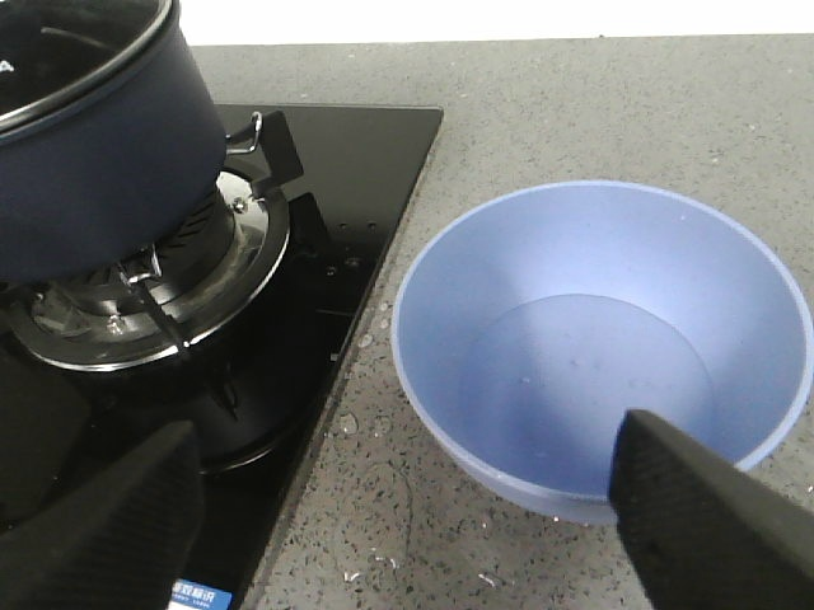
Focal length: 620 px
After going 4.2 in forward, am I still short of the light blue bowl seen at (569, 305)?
yep
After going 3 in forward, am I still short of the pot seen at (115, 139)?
yep
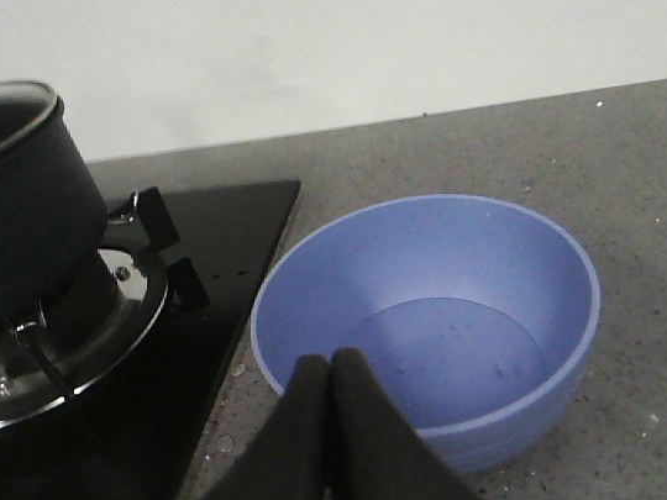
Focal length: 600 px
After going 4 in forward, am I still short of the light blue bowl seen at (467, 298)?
yep
